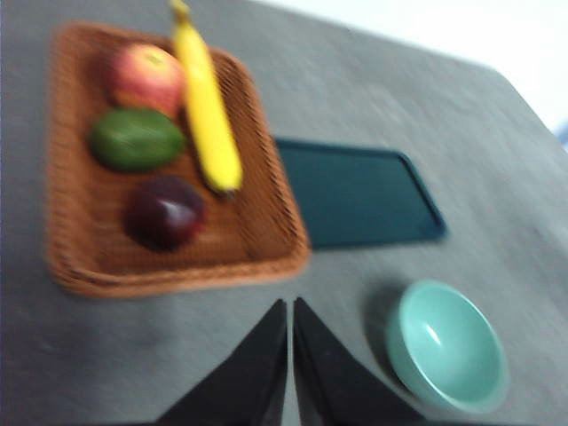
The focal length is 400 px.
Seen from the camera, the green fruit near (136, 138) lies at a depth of 34 centimetres.
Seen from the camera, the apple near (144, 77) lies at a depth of 37 centimetres.
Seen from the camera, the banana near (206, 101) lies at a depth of 41 centimetres.
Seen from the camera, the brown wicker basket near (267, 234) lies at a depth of 37 centimetres.
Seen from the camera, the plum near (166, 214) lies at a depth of 31 centimetres.
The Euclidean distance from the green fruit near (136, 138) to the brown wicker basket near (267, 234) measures 14 centimetres.
